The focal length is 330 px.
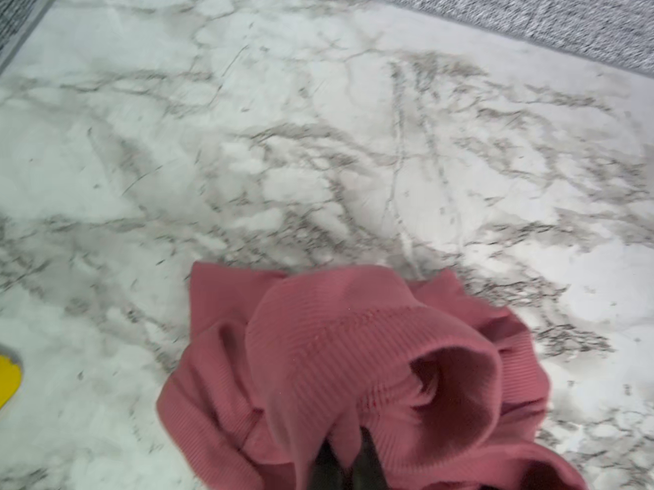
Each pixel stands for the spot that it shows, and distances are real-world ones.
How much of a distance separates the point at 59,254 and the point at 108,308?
5.5 centimetres

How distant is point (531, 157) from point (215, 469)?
36.0 centimetres

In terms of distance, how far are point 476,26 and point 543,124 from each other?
138 millimetres

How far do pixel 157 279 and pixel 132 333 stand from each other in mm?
38

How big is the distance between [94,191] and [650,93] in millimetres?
578

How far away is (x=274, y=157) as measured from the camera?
0.296 metres

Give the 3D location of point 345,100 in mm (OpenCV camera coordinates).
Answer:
(20, -130, 326)

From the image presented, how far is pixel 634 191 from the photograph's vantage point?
318 millimetres

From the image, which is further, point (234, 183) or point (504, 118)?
point (504, 118)

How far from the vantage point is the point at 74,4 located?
0.337 m

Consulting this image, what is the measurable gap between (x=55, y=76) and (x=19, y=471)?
0.940 ft

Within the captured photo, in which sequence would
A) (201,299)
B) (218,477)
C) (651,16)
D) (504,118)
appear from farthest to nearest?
(651,16), (504,118), (201,299), (218,477)

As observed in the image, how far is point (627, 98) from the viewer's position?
1.198ft

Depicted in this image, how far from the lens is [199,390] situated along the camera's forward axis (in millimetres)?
203

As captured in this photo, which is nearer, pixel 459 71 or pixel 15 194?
pixel 15 194

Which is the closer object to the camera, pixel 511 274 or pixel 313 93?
pixel 511 274

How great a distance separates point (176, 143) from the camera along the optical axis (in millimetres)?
293

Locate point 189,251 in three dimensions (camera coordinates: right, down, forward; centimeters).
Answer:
(-10.4, 0.6, 25.9)

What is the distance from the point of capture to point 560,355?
25.3cm

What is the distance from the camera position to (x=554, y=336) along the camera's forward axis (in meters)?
0.259

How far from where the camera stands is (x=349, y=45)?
1.158 feet

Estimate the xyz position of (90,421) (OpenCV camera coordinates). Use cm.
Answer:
(-14.9, 10.5, 21.4)

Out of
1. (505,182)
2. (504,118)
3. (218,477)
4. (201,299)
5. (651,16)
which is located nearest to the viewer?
(218,477)
